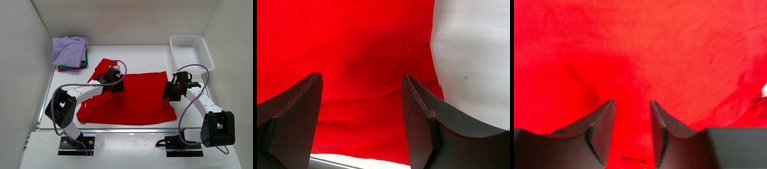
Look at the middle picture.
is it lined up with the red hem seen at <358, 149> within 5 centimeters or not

no

